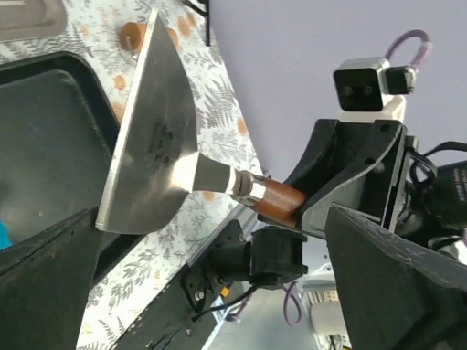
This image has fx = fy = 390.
If someone who confuses left with right were asked to point at the object on the right here, which would they point at, the brown handle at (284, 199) or the blade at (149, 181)?
A: the blade B: the brown handle
A
From the camera's view, which side of the brown handle faces away from the blade, left or right, so a sideways reach there won't hit the blade?
A: left B: right
B
Suppose a radar at the camera lens pinged once. Would the echo off the blade arrive after the echo off the brown handle?
A: yes B: no
B
